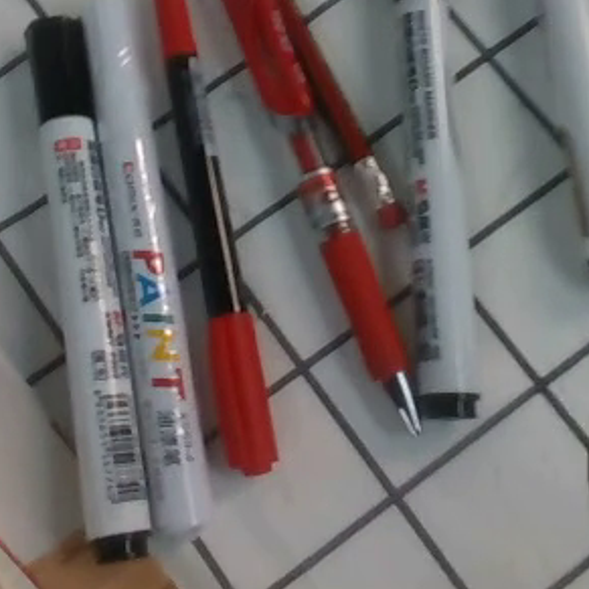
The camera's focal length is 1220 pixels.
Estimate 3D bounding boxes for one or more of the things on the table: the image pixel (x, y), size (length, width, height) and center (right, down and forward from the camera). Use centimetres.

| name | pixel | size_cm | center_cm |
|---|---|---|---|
| white paint marker | [112, 478] | [14.3, 1.8, 2.1] | [-5.4, -0.6, 32.4] |

